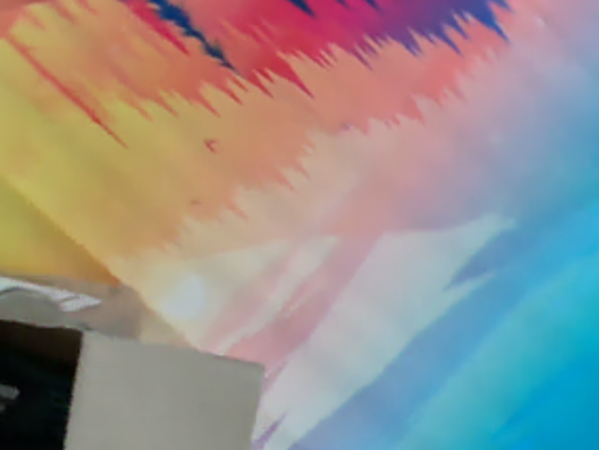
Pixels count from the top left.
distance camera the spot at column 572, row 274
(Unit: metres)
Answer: 0.439
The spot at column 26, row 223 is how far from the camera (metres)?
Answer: 0.430
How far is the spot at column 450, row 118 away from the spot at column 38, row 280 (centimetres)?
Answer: 20.1
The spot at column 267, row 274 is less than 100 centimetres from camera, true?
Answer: Yep
